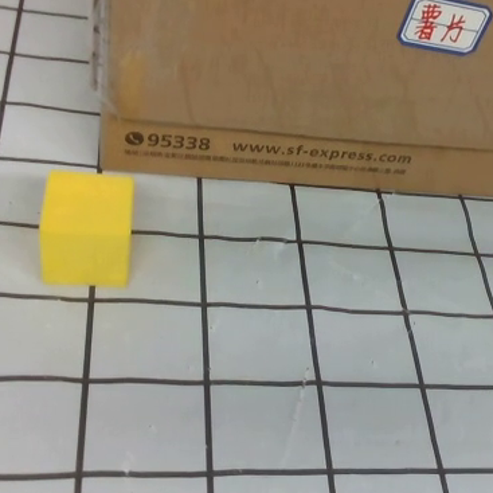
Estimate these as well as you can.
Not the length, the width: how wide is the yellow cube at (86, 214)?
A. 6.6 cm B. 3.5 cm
B
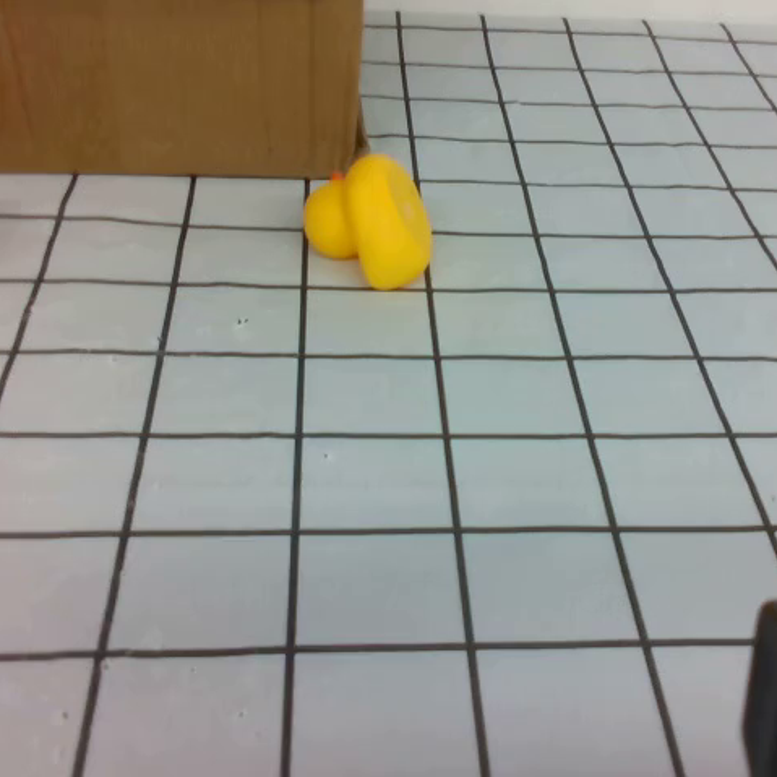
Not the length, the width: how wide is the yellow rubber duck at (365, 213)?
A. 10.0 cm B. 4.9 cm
B
